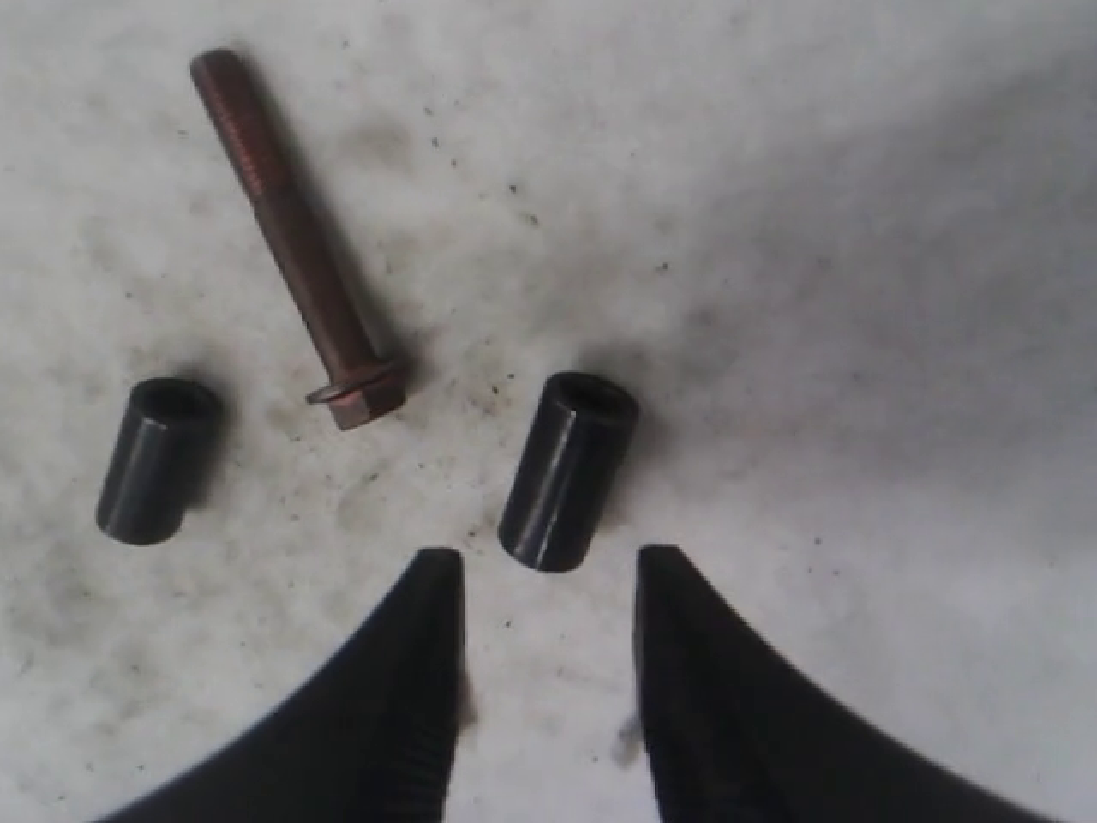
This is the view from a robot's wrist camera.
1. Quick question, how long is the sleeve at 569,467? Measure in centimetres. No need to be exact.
4 cm
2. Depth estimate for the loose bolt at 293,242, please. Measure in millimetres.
158 mm
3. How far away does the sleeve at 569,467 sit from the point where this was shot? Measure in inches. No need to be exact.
6 in
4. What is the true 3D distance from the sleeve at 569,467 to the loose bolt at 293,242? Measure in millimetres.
67 mm
